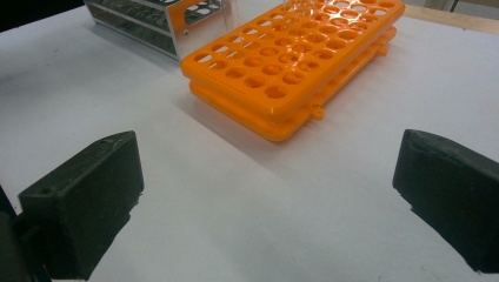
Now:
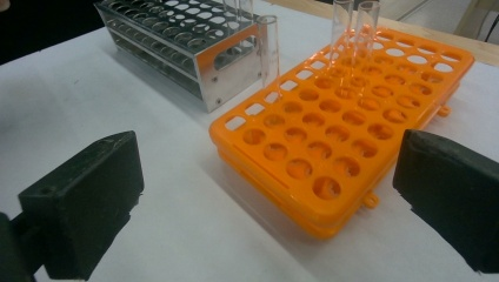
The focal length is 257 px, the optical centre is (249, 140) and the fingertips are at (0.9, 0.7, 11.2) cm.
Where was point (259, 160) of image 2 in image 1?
[222, 79]
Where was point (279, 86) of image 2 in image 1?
[241, 32]
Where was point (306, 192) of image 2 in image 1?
[259, 95]
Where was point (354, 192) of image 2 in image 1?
[299, 92]
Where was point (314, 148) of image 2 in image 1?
[268, 69]
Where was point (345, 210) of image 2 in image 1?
[292, 108]
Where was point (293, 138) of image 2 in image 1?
[251, 64]
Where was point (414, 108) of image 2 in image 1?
[352, 39]
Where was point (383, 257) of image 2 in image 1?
[328, 155]
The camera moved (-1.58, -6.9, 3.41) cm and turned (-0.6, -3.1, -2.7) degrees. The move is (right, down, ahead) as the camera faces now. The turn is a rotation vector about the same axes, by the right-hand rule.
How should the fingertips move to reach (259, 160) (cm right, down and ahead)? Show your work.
In image 1: (222, 79)
Lens distortion: small
Without the rotation = (222, 79) rotated by (0.6, 3.1, 2.7) degrees = (239, 76)
Disparity in y = 76 - 160 = -84 px
Pixels from centre = 76 - 140 = -64 px
Depth = (focal length * move down - pixels from centre * move ahead) / disparity = (257 * (-6.9) - (-64) * 3.41) / (-84) = (-1773.3 - (-218.24)) / (-84) = -1555.06 / (-84) = 18.5 cm
Right of the camera = (x - centre x) * depth / focal length = (259 - 249) * 18.5 / 257 = 0.7 cm
Down from the camera = (y - centre y) * depth / focal length = (160 - 140) * 18.5 / 257 = 1.4 cm
From the fingertips = (right, down, depth) - fingertips = (0.7, 1.4, 18.5) - (0.9, 0.7, 11.2) = (-0.2, 0.7, 7.3) cm
Would closing now pinch that exact spot? no
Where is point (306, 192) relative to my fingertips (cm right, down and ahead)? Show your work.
In image 1: (259, 95)
Lens distortion: small
Without the rotation = (259, 95) rotated by (0.6, 3.1, 2.7) degrees = (275, 93)
Disparity in y = 93 - 192 = -99 px
Pixels from centre = 93 - 140 = -47 px
Depth = (focal length * move down - pixels from centre * move ahead) / disparity = (257 * (-6.9) - (-47) * 3.41) / (-99) = (-1773.3 - (-160.27)) / (-99) = -1613.03 / (-99) = 16.3 cm
Right of the camera = (x - centre x) * depth / focal length = (306 - 249) * 16.3 / 257 = 3.6 cm
Down from the camera = (y - centre y) * depth / focal length = (192 - 140) * 16.3 / 257 = 3.3 cm
From the fingertips = (right, down, depth) - fingertips = (3.6, 3.3, 16.3) - (0.9, 0.7, 11.2) = (2.7, 2.6, 5.1) cm
Would closing now pinch that exact spot? no
